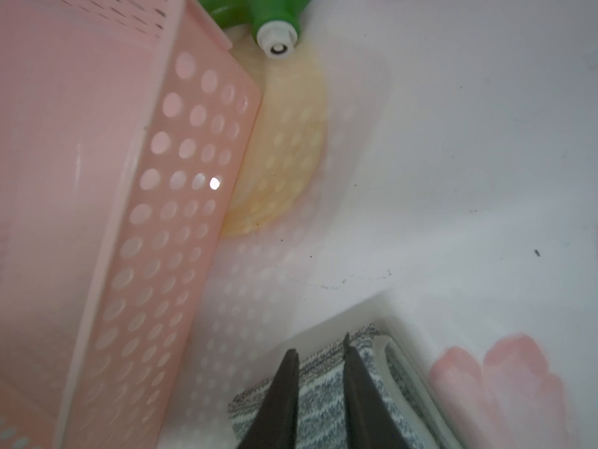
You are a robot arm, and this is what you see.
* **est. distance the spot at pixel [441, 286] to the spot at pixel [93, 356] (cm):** 18
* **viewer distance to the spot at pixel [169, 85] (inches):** 4
